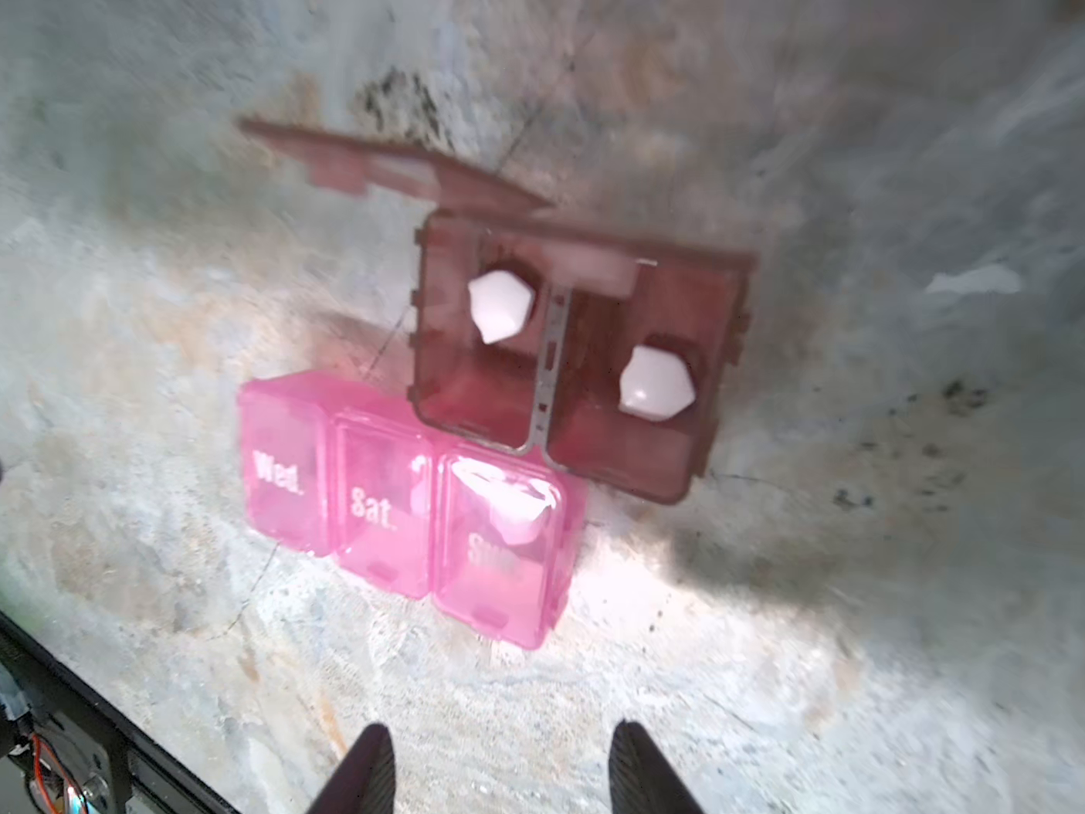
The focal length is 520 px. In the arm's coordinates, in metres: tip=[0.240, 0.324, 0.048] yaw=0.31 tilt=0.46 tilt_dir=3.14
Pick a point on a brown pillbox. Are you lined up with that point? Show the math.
Brown pillbox: at (570, 359)
Going straight down, the gripper lands at: (566, 615)
Offset right in the picture ~ 0.003 m
Offset up in the picture ~ 0.064 m
Picture right, in the arm's axes = (cos(yaw), sin(yaw)) = (cos(0.31), sin(0.31)) = (0.952, 0.305)
Picture up, in the arm's axes = (-sin(yaw), cos(yaw)) = (-0.305, 0.952)
Move = offset right * picture right + offset up * picture up = 0.003 * (0.952, 0.305) + 0.064 * (-0.305, 0.952) = (-0.017, 0.062) m
Goal = tip + move = (0.240, 0.324) + (-0.017, 0.062) = (0.223, 0.386) m
Length of the move = sqrt((-0.017)**2 + 0.062**2) = 0.064 m
Lined up (within 0.02 m)? 0.064 >= 0.02, so no
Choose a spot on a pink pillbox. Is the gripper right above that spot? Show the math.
Pink pillbox: at (402, 494)
Going straight down, the gripper lands at: (566, 615)
Offset right in the picture ~ -0.031 m
Offset up in the picture ~ 0.035 m
Picture right, in the arm's axes = (cos(yaw), sin(yaw)) = (cos(0.31), sin(0.31)) = (0.952, 0.305)
Picture up, in the arm's axes = (-sin(yaw), cos(yaw)) = (-0.305, 0.952)
Move = offset right * picture right + offset up * picture up = -0.031 * (0.952, 0.305) + 0.035 * (-0.305, 0.952) = (-0.040, 0.024) m
Goal = tip + move = (0.240, 0.324) + (-0.040, 0.024) = (0.200, 0.348) m
Length of the move = sqrt((-0.040)**2 + 0.024**2) = 0.047 m
Lined up (within 0.02 m)? 0.047 >= 0.02, so no
